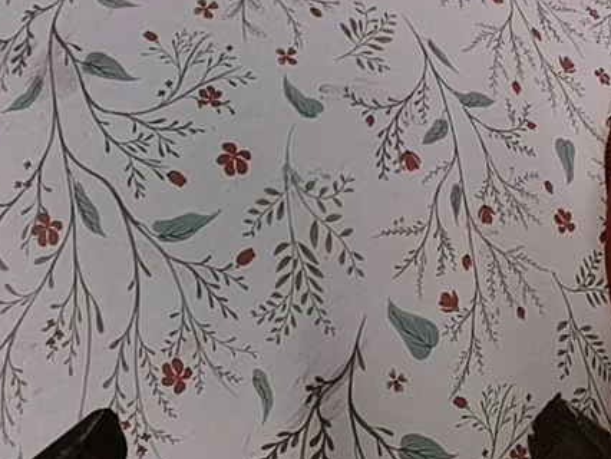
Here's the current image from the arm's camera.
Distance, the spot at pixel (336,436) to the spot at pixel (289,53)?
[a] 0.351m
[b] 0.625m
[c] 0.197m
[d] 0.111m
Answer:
c
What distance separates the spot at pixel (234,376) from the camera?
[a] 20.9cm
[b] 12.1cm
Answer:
a
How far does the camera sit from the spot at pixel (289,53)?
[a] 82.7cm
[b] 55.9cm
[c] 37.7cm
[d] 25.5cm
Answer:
d
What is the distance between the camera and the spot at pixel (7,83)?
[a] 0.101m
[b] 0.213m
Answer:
b
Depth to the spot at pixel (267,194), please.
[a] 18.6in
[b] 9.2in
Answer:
b
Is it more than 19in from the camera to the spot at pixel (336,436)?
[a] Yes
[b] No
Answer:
b
